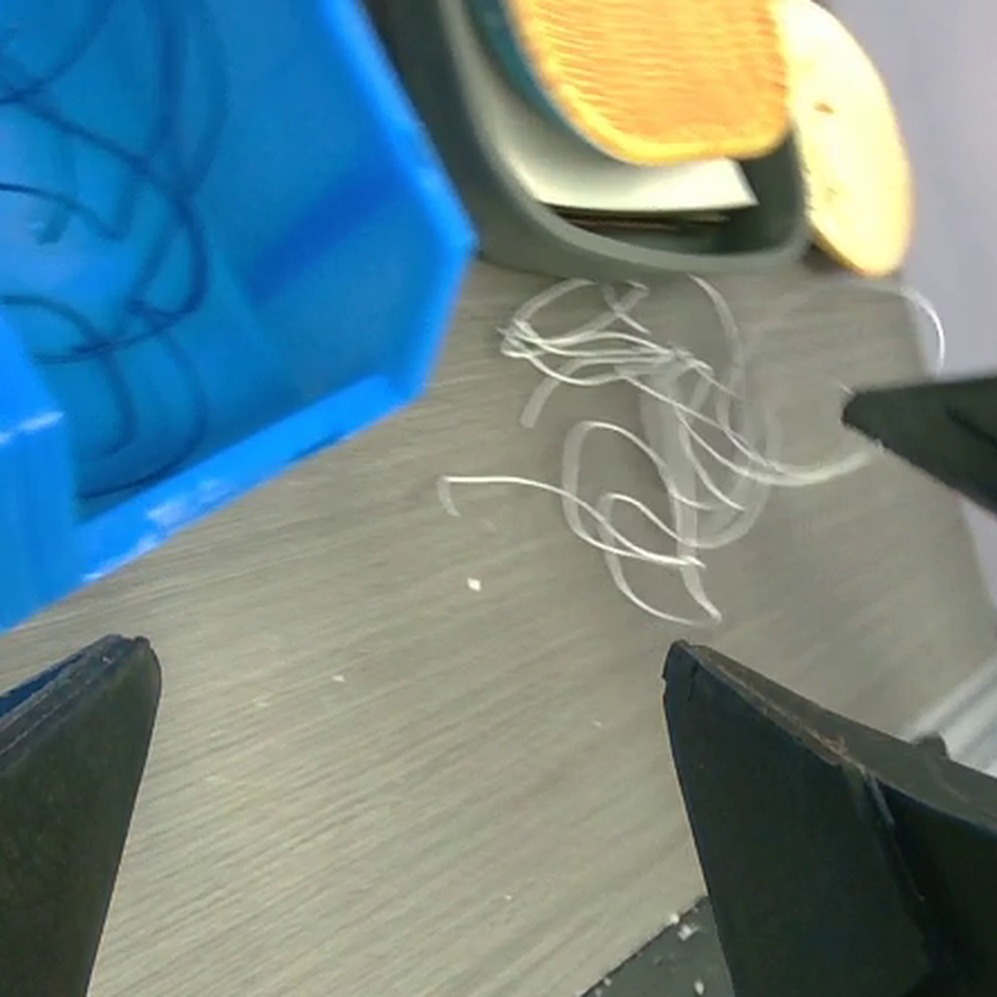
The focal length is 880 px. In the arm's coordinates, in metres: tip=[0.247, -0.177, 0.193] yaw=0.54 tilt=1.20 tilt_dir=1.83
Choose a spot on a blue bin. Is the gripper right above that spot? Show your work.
Blue bin: pixel (140, 247)
Where the gripper would land: (103, 697)
Gap right in the picture ≈ -0.002 m
Gap up in the picture ≈ 0.161 m
Picture right, in the arm's axes = (cos(yaw), sin(yaw)) = (cos(0.54), sin(0.54)) = (0.858, 0.514)
Picture up, in the arm's axes = (-sin(yaw), cos(yaw)) = (-0.514, 0.858)
Move = gap right × picture right + gap up × picture up = -0.002 × (0.858, 0.514) + 0.161 × (-0.514, 0.858) = (-0.084, 0.137) m
New position = tip + move = (0.247, -0.177) + (-0.084, 0.137) = (0.163, -0.040) m
Length of the move = √((-0.084)² + 0.137²) = 0.161 m
Lined up (within 0.02 m)? 0.161 ≥ 0.02, so no
